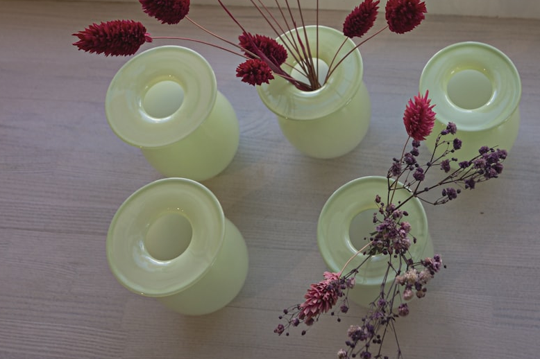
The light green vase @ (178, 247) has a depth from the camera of 71.0 cm.
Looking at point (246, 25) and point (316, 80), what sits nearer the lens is point (316, 80).
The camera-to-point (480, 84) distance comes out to 73.1 cm.
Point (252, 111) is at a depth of 81.8 cm.
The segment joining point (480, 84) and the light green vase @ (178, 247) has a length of 21.4 cm.
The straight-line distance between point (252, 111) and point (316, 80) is 10.9 cm.
